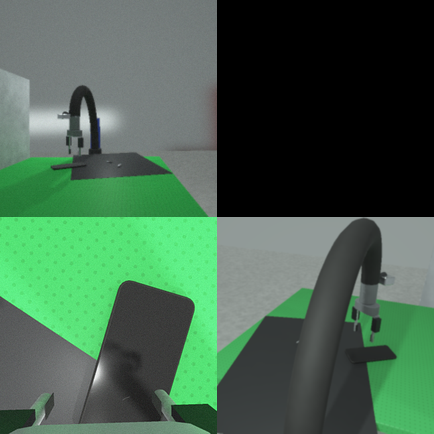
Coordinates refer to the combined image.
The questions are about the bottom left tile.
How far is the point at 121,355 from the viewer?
0.219 m

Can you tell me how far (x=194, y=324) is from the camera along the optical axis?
23.2 cm

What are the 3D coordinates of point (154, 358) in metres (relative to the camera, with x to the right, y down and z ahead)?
(0.044, 0.032, 0.221)

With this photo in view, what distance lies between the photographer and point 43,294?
0.222 meters

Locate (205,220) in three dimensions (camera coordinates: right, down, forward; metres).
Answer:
(0.096, -0.104, 0.231)

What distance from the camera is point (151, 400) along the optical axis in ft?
0.729

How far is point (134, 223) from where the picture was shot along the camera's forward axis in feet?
0.743

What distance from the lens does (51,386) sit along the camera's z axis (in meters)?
0.224

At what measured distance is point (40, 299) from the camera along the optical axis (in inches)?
8.75

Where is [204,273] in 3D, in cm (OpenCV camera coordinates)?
(9.5, -5.2, 23.2)

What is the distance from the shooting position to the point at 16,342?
221mm

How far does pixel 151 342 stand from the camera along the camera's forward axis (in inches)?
8.70
